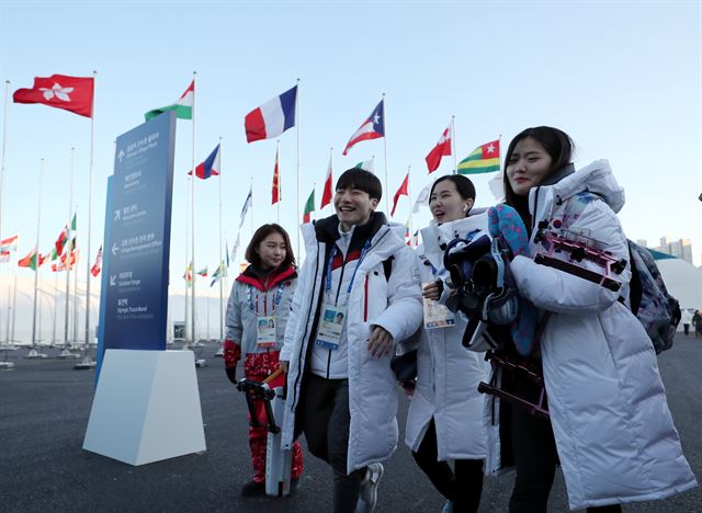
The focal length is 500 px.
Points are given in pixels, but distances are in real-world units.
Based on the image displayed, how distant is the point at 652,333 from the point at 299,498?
2488mm

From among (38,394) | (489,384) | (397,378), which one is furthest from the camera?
(38,394)

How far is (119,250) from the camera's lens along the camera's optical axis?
5.32 meters

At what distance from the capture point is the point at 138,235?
5.04m

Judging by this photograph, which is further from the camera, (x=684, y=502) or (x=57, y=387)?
(x=57, y=387)

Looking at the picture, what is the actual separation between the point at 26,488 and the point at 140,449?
0.79 meters

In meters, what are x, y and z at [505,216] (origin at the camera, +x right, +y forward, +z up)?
(0.55, 1.80, 0.14)

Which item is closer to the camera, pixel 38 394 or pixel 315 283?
pixel 315 283

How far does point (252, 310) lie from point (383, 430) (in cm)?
171

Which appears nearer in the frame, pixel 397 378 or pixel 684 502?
pixel 397 378

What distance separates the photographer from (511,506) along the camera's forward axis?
1.69 m

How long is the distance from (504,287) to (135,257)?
4.35 m

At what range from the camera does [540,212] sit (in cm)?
167

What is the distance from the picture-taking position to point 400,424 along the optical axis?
5766 mm

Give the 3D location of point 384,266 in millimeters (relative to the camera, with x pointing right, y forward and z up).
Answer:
(173, 2613, -54)

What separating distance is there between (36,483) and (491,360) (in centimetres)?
354

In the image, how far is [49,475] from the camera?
387cm

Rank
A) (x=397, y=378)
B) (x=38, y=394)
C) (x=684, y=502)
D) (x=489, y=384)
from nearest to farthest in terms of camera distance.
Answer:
(x=489, y=384) < (x=397, y=378) < (x=684, y=502) < (x=38, y=394)

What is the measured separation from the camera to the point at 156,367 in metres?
4.28

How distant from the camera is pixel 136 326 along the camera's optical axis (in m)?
4.86

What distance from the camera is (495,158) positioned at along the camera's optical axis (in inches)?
575

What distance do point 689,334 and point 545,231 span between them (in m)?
41.0

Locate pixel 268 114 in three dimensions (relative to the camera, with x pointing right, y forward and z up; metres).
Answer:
(-2.05, 12.48, 3.51)
